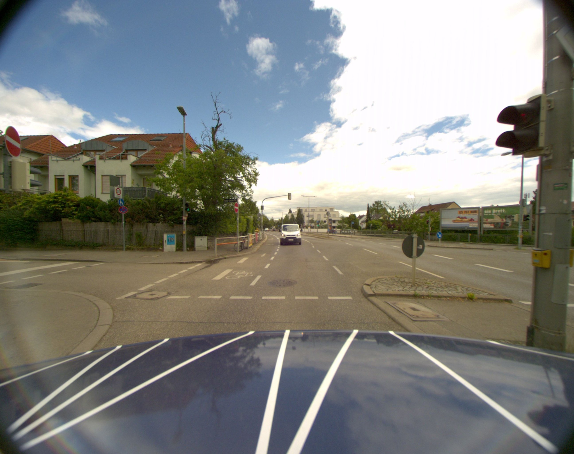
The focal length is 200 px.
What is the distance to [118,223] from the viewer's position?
39.0 feet

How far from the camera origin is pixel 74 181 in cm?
1584

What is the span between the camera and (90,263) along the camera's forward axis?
8866mm

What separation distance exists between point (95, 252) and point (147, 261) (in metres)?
4.51

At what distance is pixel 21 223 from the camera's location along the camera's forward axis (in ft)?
37.3

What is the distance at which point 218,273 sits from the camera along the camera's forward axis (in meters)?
7.55

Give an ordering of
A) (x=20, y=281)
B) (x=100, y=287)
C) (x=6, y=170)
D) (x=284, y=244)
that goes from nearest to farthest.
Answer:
(x=6, y=170) < (x=100, y=287) < (x=20, y=281) < (x=284, y=244)

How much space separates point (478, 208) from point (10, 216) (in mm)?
41407

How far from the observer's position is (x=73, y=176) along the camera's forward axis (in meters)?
15.5

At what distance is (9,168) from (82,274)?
4787mm

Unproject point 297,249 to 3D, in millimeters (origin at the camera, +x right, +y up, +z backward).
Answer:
(659, -1398, -13743)

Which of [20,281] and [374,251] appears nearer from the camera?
[20,281]

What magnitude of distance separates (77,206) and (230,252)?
922 centimetres

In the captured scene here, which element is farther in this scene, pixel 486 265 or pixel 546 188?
pixel 486 265

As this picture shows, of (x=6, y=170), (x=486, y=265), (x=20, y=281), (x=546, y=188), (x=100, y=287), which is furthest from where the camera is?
(x=486, y=265)

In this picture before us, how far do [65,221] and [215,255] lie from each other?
8971 millimetres

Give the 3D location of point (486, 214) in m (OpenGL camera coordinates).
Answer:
(24.10, 1.78, -24.50)

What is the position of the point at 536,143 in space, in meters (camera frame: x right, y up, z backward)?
(2.54, 0.88, -2.06)

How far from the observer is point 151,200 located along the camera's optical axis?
12.1 metres

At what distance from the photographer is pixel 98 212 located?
11701 mm

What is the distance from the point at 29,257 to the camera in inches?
394

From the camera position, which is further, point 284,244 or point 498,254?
point 284,244

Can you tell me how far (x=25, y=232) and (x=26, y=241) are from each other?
605 mm
